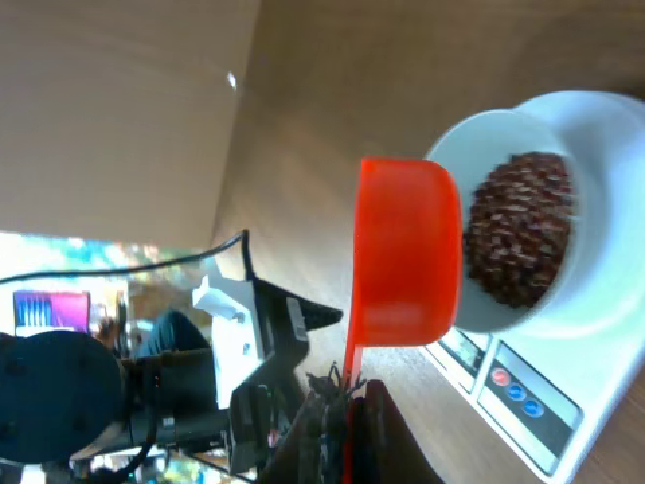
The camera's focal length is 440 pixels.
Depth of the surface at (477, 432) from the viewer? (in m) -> 0.323 m
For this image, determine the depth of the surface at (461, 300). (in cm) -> 26.4 cm
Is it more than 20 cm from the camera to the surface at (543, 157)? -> yep
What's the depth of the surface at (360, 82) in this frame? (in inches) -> 20.4 in
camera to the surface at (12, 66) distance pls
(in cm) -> 79.1 cm
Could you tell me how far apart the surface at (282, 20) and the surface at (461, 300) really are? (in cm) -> 68.4 cm
